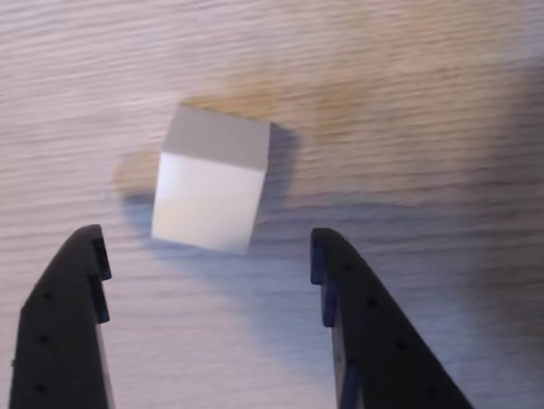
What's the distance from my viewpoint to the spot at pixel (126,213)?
13.7 centimeters
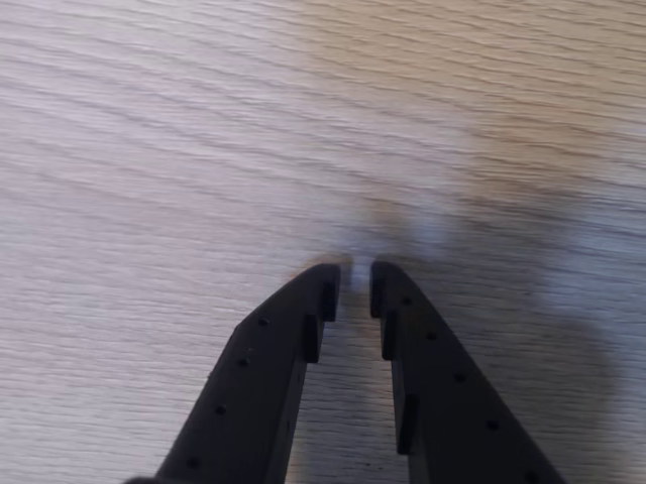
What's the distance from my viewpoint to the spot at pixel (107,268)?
11.1 centimeters
